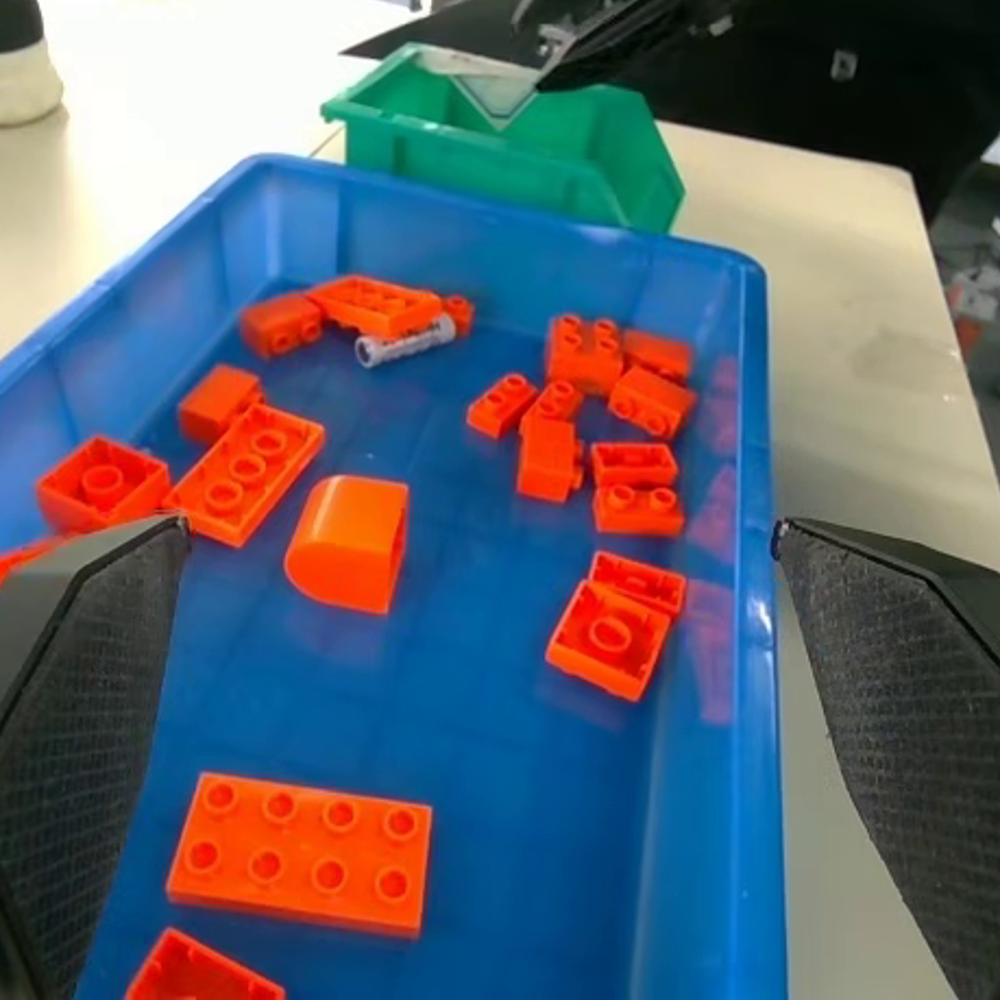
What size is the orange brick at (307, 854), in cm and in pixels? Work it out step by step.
Real span ≈ 5.8 cm
Edge pixels: (181, 835), (426, 873)
Apparent span = √((426 − 181)² + (873 − 835)²) = 248 px
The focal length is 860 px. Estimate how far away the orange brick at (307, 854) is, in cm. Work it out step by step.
Distance from the camera = focal length × real span / apparent span = 860 × 5.8 / 248 = 20.1 cm
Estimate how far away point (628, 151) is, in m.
0.457
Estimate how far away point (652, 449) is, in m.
0.313
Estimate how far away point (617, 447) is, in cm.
31.5
